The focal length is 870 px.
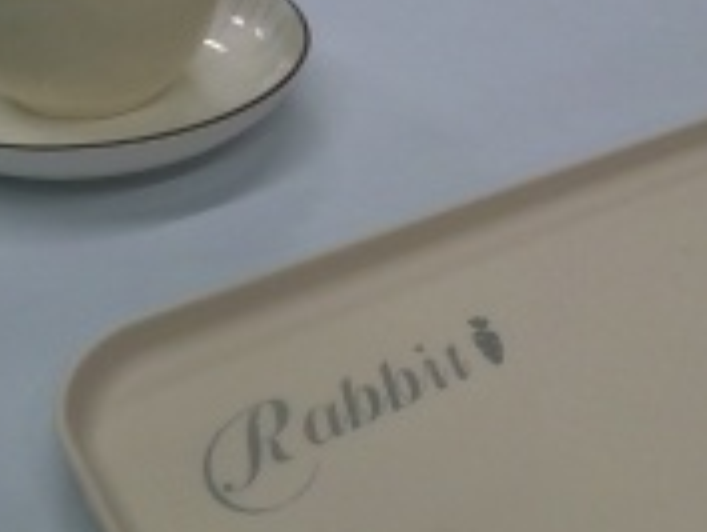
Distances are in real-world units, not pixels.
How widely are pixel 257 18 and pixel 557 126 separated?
5.47 inches

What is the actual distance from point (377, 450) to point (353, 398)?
0.019m

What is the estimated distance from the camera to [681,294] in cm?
29.3

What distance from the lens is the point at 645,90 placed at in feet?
1.350

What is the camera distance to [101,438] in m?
0.223

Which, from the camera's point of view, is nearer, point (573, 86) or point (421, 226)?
point (421, 226)

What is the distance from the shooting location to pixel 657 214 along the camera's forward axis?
1.070 ft

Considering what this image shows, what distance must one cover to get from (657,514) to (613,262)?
101 mm

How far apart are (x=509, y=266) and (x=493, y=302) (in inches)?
0.79

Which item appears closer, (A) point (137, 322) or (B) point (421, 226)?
(A) point (137, 322)

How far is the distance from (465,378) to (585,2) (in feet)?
1.011

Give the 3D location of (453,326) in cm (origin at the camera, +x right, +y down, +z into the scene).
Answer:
(3.0, 1.8, 26.9)

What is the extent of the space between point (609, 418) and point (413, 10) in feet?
0.916

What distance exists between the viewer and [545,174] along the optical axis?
1.044ft

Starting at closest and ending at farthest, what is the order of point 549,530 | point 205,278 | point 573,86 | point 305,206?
point 549,530
point 205,278
point 305,206
point 573,86

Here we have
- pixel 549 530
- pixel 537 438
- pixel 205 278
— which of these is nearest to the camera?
pixel 549 530

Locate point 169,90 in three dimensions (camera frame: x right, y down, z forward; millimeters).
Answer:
(-77, -73, 359)

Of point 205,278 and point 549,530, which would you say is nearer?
point 549,530

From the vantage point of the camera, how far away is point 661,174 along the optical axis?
0.346m

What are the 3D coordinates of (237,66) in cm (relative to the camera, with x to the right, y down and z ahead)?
(-5.0, -8.6, 37.0)

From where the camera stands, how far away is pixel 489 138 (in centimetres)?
36.7

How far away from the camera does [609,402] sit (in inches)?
9.91

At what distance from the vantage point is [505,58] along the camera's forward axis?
1.393ft
